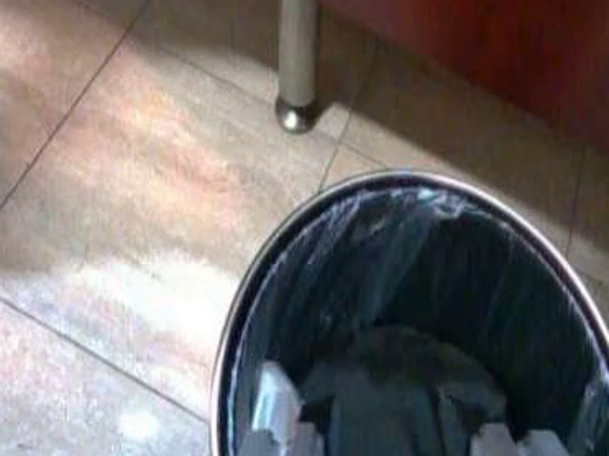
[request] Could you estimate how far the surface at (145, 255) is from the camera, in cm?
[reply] Around 61.8 cm.
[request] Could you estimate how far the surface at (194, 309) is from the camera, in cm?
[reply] Around 59.6 cm.
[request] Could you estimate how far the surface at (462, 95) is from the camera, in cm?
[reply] Around 72.9 cm.
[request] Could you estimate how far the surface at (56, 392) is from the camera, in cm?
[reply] Around 55.3 cm.
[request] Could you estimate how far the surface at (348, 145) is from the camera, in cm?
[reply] Around 69.0 cm.
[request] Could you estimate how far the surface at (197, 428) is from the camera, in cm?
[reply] Around 54.8 cm.
